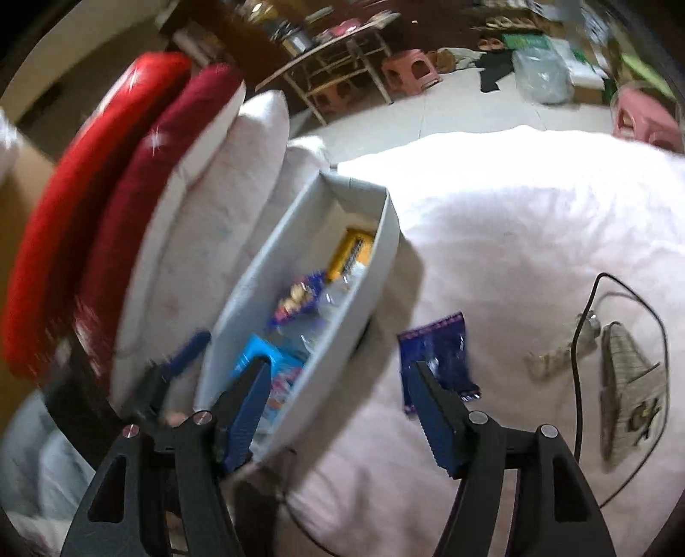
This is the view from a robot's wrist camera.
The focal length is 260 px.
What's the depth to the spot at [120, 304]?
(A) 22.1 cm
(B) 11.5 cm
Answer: A
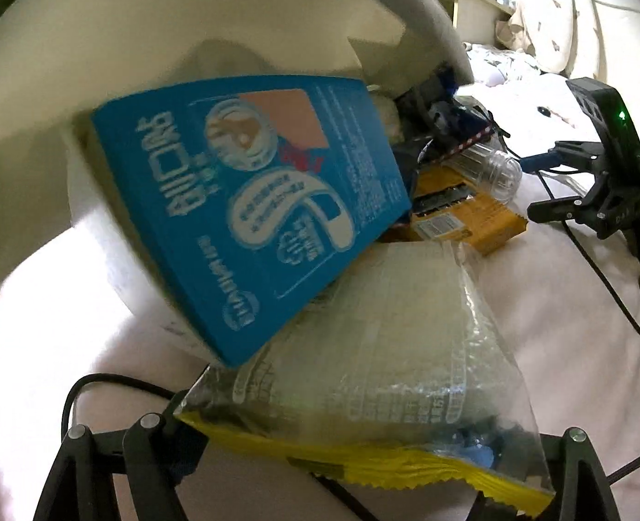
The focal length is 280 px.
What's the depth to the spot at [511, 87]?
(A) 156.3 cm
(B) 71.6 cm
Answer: B
